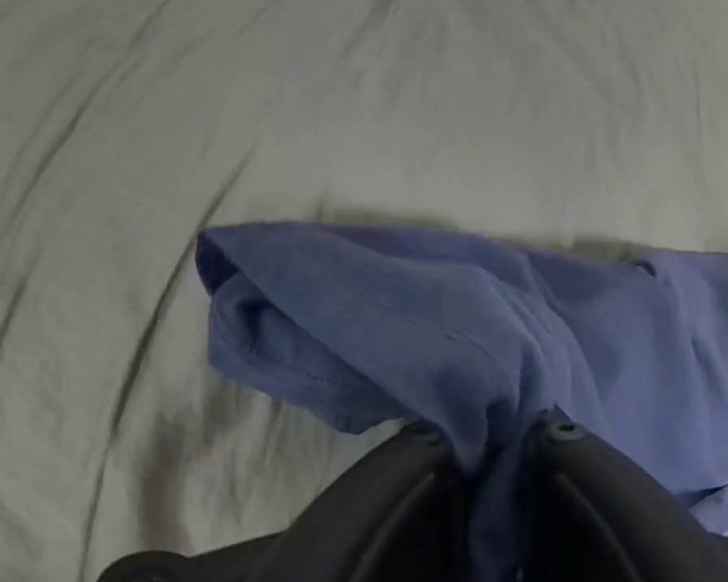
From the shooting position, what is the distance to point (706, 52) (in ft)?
1.019

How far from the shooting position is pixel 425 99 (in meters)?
0.207

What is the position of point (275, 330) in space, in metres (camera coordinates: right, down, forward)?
(-0.029, 0.013, 0.148)

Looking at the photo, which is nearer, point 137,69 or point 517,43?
point 137,69

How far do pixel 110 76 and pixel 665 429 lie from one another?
285 millimetres

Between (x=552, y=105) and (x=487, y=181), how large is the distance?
0.248ft

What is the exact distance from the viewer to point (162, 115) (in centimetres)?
17.2

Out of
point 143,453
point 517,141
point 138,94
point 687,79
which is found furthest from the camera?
point 687,79

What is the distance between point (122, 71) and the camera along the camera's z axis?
0.169m

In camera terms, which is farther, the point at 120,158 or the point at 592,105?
the point at 592,105

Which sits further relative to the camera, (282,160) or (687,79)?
(687,79)

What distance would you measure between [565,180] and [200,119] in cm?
18.1

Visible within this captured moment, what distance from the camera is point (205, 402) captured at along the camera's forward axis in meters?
0.158

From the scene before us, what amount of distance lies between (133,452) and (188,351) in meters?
0.042

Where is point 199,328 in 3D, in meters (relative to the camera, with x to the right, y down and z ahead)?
(-0.059, 0.014, 0.161)

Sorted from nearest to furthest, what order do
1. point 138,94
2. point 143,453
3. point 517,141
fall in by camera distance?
point 143,453, point 138,94, point 517,141

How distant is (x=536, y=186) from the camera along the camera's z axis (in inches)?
8.48

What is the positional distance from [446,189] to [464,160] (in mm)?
20

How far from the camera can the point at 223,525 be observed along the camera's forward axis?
0.495ft

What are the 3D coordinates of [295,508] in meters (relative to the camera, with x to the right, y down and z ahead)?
(-0.028, 0.079, 0.159)

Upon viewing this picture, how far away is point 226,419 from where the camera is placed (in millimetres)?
159

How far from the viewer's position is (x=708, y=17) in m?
0.334

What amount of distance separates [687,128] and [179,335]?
35.0 cm
